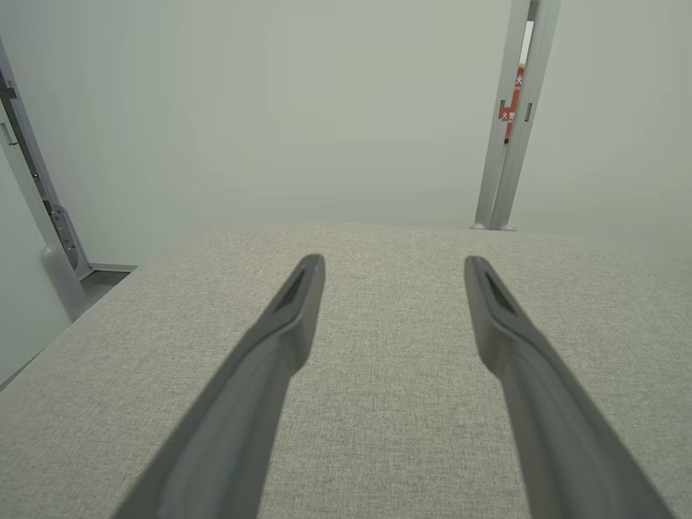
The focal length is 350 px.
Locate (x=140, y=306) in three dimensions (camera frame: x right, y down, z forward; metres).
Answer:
(-0.195, 0.045, 0.355)

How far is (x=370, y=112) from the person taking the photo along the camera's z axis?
694mm

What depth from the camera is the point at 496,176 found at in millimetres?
719

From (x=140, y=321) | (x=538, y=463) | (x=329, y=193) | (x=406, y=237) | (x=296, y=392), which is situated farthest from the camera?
(x=329, y=193)

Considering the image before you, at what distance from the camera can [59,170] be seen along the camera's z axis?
86.3cm

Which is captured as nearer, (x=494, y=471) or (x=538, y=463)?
(x=538, y=463)

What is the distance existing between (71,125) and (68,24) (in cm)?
20.7

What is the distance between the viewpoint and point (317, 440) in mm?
222

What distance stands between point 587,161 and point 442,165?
304mm

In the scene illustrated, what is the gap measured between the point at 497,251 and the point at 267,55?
0.570 m

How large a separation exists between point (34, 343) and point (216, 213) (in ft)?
1.371

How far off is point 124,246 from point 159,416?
84.4 centimetres

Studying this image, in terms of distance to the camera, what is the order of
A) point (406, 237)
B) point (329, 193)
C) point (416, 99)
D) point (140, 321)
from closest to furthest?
1. point (140, 321)
2. point (406, 237)
3. point (416, 99)
4. point (329, 193)

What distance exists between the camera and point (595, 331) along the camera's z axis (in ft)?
0.917

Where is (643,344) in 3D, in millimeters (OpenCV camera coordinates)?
(247, 71, 263)

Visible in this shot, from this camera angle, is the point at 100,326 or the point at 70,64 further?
the point at 70,64

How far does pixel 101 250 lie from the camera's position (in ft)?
3.181

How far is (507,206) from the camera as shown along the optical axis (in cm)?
74.8

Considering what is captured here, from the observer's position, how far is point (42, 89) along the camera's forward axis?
2.519ft

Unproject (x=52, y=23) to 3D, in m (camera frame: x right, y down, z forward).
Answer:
(-0.575, -0.463, 0.695)

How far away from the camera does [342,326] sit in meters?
0.301

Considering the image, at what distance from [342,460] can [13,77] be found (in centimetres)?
102.7

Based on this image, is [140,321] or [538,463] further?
[140,321]
